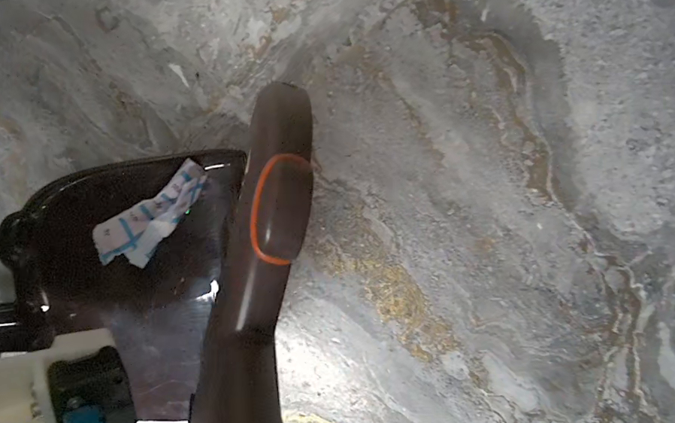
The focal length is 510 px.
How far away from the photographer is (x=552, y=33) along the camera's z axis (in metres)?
0.27

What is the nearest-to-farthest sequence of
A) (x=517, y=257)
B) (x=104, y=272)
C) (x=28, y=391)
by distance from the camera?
(x=28, y=391) < (x=104, y=272) < (x=517, y=257)

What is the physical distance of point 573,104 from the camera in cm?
27.4

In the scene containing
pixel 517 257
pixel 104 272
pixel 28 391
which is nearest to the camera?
pixel 28 391

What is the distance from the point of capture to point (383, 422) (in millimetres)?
299

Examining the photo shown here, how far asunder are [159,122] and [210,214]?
0.07 metres

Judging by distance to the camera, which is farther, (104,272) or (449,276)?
(449,276)

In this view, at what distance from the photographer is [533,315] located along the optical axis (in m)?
0.29

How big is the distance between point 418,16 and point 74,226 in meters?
0.20

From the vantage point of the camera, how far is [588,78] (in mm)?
272

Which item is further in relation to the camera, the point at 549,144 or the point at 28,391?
the point at 549,144

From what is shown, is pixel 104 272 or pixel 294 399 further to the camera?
pixel 294 399

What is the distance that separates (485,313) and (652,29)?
145 millimetres

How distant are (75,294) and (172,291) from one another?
0.06 m

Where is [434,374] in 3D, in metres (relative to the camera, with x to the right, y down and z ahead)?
(0.052, 0.088, 0.294)

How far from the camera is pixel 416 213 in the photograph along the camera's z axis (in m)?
0.28

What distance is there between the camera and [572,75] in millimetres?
272

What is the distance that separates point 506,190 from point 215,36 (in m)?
0.17

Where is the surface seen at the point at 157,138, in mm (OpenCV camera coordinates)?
(-107, -39, 286)

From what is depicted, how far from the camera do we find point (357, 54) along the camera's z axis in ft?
0.90

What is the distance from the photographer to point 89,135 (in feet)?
0.94

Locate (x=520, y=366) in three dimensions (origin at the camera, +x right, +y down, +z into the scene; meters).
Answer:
(0.097, 0.081, 0.291)

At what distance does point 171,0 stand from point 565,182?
0.23 meters
